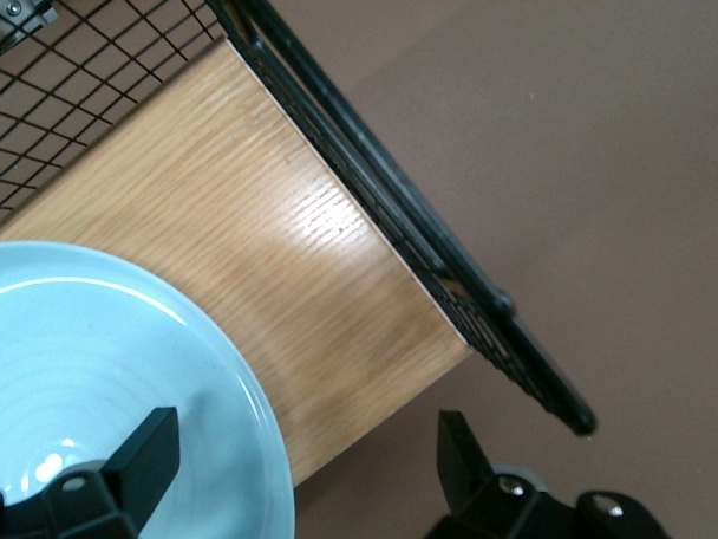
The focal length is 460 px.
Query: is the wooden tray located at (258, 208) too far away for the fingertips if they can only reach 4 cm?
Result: Yep.
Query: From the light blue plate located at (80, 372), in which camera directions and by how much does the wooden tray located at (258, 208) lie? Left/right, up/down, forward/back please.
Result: Right 6.8 cm, up 6.2 cm, back 0.0 cm.
